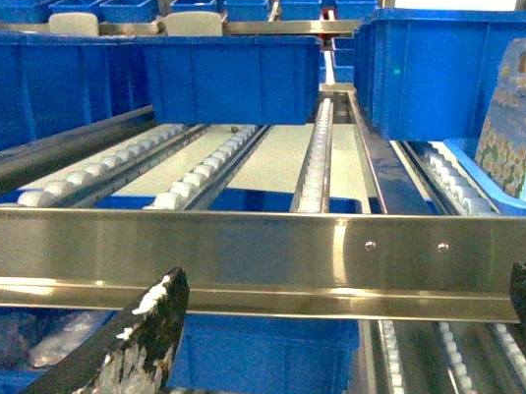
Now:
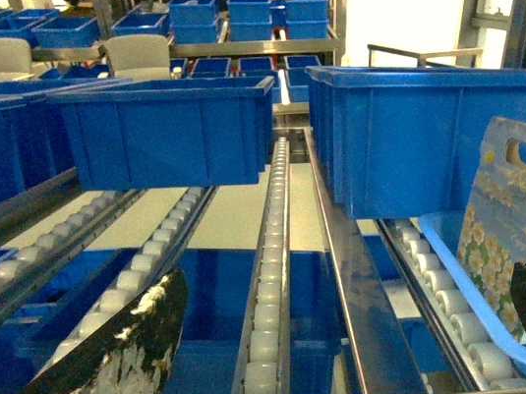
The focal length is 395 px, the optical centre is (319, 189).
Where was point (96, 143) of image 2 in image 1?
[170, 81]
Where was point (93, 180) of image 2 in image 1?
[166, 113]
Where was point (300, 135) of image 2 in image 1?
[344, 97]
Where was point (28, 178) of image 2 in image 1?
[114, 110]
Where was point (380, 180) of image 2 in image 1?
[413, 105]
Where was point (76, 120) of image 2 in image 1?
[155, 60]
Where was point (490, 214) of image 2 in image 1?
[501, 119]
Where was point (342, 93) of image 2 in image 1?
[384, 25]
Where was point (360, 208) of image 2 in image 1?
[394, 127]
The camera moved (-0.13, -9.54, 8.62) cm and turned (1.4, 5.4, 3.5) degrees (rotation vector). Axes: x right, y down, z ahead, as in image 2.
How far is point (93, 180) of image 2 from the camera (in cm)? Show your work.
Same point in image 1: (166, 113)
Lens distortion: small
Without the rotation = (166, 113) rotated by (-1.4, -5.4, -3.5) degrees = (118, 131)
Shift in y = 131 - 180 = -49 px
Pixels from centre = 131 - 189 = -58 px
Depth = (focal length * move down - pixels from centre * move ahead) / shift = (395 * (-9.54) - (-58) * 8.62) / (-49) = (-3768.3 - (-499.96)) / (-49) = -3268.34 / (-49) = 66.7 cm
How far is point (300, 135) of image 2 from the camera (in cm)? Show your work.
Same point in image 1: (344, 97)
Lens distortion: small
Without the rotation = (344, 97) rotated by (-1.4, -5.4, -3.5) degrees = (301, 107)
Shift in y = 107 - 135 = -28 px
Pixels from centre = 107 - 189 = -82 px
Depth = (focal length * move down - pixels from centre * move ahead) / shift = (395 * (-9.54) - (-82) * 8.62) / (-28) = (-3768.3 - (-706.84)) / (-28) = -3061.46 / (-28) = 109.3 cm
